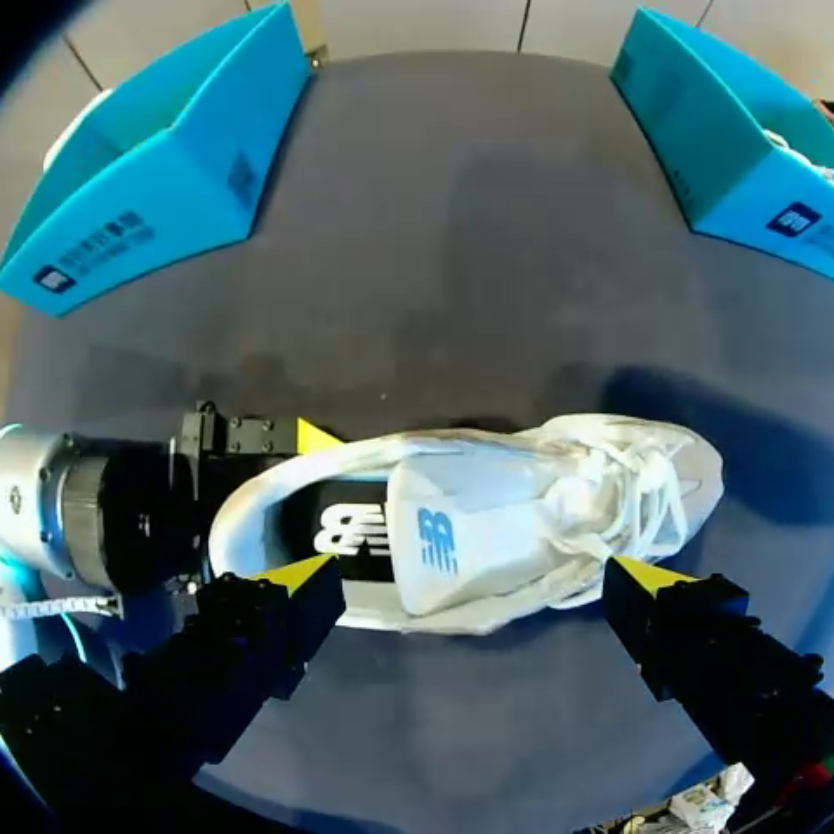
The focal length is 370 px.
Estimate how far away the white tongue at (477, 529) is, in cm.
15.1
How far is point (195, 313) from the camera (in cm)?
23.3
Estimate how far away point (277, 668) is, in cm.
6.1
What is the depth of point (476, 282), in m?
0.251
